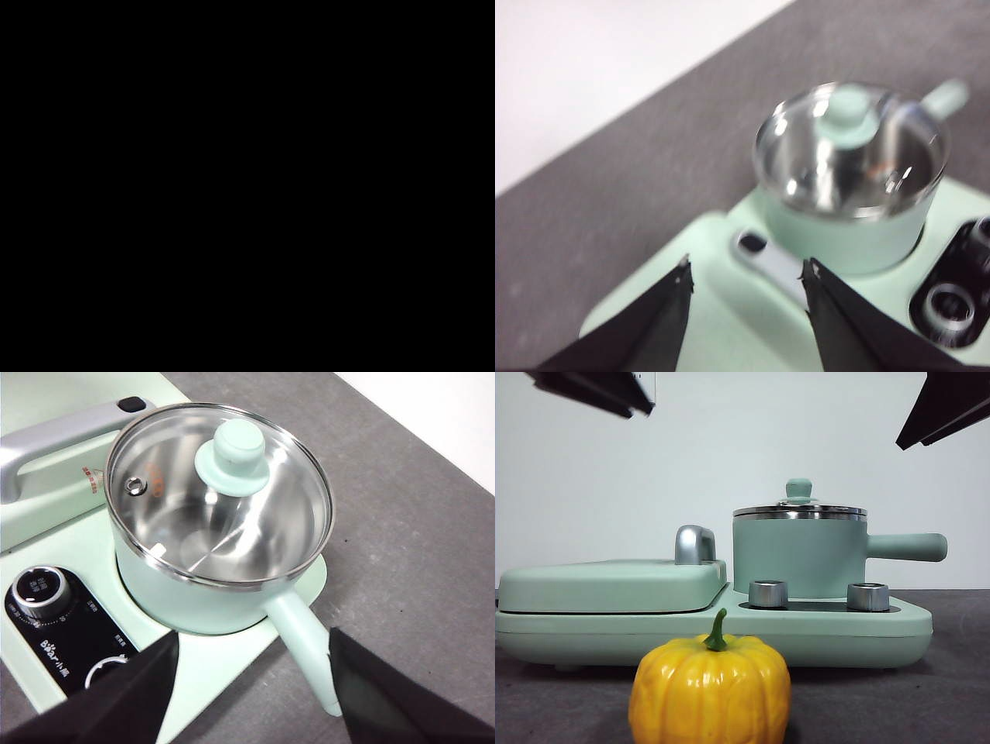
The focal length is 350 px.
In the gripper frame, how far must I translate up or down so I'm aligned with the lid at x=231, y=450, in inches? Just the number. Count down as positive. -2.2
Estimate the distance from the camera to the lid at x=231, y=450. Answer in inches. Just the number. 7.9
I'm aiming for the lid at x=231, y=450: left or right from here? left
